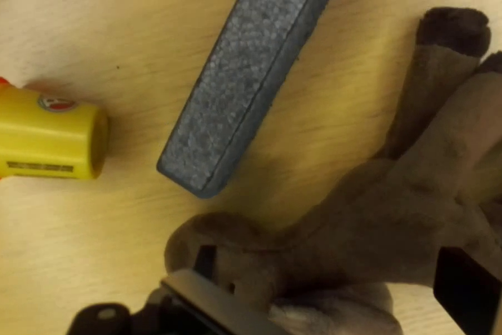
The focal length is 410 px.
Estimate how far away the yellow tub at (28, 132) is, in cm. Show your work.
Real span: about 4.0 cm
Edges: (29, 90), (29, 175)
Span in pixels = 175 - 90 = 85 px
Distance = focal length * real span / span in pixels = 410 * 4.0 / 85 = 19.3 cm
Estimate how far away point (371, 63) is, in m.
0.206
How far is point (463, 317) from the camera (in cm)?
14.2
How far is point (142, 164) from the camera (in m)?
0.229
